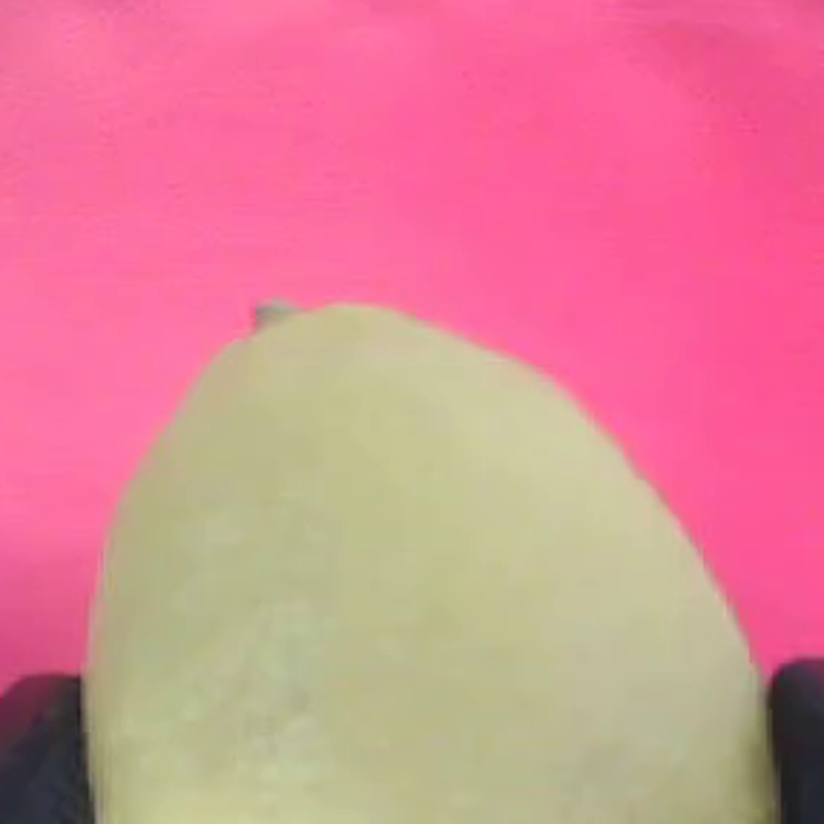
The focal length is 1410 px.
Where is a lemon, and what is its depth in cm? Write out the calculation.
Position in the image: (432, 765)
Edge pixels: (87, 713), (762, 713)
Apparent span = 762 - 87 = 675 px
Actual span ~ 5.4 cm
Distance = focal length * actual span / apparent span = 1410 * 5.4 / 675 = 11.3 cm
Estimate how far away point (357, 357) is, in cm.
12.1
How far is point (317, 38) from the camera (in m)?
0.28
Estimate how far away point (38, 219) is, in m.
0.26
